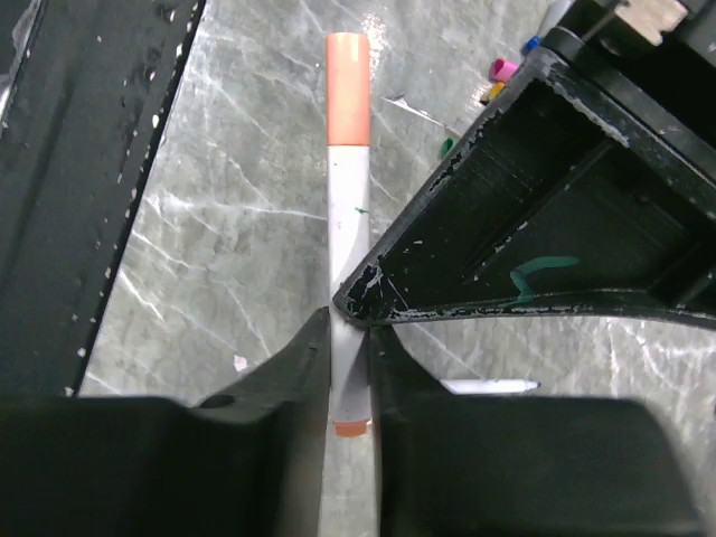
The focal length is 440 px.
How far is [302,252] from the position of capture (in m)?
0.252

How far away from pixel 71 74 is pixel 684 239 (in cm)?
25.3

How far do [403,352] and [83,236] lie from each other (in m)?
0.186

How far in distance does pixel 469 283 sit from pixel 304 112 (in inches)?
6.75

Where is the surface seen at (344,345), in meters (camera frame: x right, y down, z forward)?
(-0.007, 0.024, 0.134)

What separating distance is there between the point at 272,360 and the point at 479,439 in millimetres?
75

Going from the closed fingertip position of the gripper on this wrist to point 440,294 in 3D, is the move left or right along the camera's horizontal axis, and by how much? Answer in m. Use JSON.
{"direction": "right", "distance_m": 0.025}

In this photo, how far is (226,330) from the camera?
0.788ft

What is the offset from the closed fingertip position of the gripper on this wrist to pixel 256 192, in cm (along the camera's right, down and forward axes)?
(-5.5, -5.9, 9.2)

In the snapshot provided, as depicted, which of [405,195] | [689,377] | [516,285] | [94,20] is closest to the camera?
[516,285]

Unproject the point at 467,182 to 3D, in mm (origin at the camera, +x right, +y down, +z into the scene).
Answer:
(24, -20, 104)

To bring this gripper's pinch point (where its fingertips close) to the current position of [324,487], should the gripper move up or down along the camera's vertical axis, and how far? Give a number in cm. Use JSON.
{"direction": "down", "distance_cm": 11.5}

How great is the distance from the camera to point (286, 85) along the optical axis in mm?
243

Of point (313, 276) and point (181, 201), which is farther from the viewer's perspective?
point (313, 276)

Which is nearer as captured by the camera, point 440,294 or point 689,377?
point 440,294

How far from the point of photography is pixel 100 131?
0.699 ft

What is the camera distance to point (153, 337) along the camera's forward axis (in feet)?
0.748

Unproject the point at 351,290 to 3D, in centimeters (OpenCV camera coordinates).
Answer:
(-0.4, 0.7, 12.4)

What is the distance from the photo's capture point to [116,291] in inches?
8.70

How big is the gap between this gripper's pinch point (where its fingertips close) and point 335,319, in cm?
1.5

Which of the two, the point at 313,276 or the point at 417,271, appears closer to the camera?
the point at 417,271

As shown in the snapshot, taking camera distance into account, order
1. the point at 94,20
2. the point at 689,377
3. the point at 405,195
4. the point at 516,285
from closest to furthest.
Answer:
the point at 516,285 < the point at 94,20 < the point at 405,195 < the point at 689,377

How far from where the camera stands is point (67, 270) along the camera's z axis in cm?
21.2

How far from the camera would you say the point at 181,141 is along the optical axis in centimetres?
22.7

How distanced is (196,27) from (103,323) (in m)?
0.159

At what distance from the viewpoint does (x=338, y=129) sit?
0.409 feet

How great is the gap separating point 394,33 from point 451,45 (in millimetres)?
39
